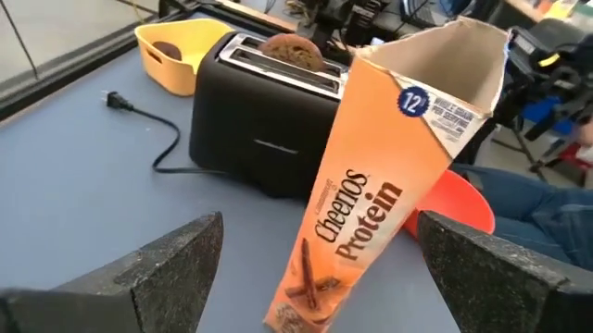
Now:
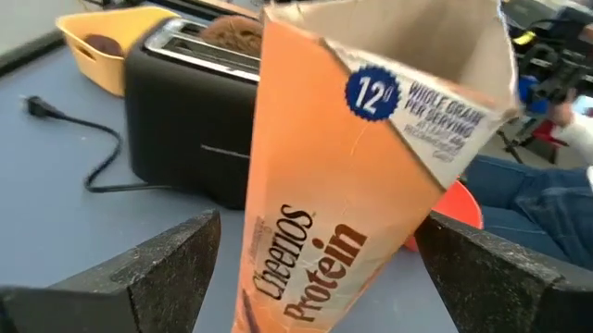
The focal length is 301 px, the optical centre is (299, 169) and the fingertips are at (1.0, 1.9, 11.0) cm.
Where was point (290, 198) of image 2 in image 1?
[354, 164]
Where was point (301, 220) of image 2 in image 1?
[359, 180]
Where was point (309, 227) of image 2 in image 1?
[364, 184]
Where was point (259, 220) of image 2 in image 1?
[329, 181]
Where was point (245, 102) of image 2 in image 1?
[293, 104]
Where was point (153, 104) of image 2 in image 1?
[218, 103]
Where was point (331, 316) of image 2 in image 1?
[369, 256]
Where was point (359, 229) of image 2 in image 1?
[397, 185]
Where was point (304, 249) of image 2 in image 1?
[358, 201]
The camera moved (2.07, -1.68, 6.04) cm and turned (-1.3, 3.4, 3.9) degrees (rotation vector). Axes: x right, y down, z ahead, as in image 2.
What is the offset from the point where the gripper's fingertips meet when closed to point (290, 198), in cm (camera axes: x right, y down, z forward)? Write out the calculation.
In image 1: (354, 164)
Lens distortion: small
With the camera's turn undone = (354, 164) rotated by (1.3, -3.4, -3.9) degrees = (335, 154)
Parallax in x = 335 - 290 = 45 px
Pixels from centre = 335 - 299 = 36 px
Depth = (focal length · move right - pixels from centre · move ahead) / parallax = (301 · 2.07 - 36 · 6.04) / 45 = (623.07 - 217.44) / 45 = 405.63 / 45 = 9.0 cm
Right of the camera = (x - centre x) · depth / focal length = (290 - 299) · 9.0 / 301 = -0.3 cm
Down from the camera = (y - centre y) · depth / focal length = (198 - 169) · 9.0 / 301 = 0.9 cm
From the fingertips = (right, down, depth) - fingertips = (-0.3, 0.9, 9.0) - (1.0, 1.9, 11.0) = (-1.3, -1.0, -2.0) cm
Between the fingers? maybe
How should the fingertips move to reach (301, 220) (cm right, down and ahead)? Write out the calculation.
In image 1: (359, 180)
Lens distortion: small
With the camera's turn undone = (359, 180) rotated by (1.3, -3.4, -3.9) degrees = (341, 170)
Parallax in y = 170 - 220 = -50 px
Pixels from centre = 170 - 169 = 1 px
Depth = (focal length · move down - pixels from centre · move ahead) / parallax = (301 · (-1.68) - 1 · 6.04) / (-50) = (-505.68 - 6.04) / (-50) = -511.72 / (-50) = 10.2 cm
Right of the camera = (x - centre x) · depth / focal length = (301 - 299) · 10.2 / 301 = 0.1 cm
Down from the camera = (y - centre y) · depth / focal length = (220 - 169) · 10.2 / 301 = 1.7 cm
From the fingertips = (right, down, depth) - fingertips = (0.1, 1.7, 10.2) - (1.0, 1.9, 11.0) = (-0.9, -0.2, -0.8) cm
Between the fingers? yes
